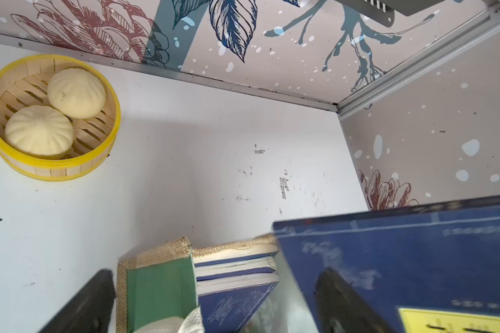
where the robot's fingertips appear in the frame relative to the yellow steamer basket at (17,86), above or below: below
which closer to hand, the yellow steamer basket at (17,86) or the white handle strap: the white handle strap
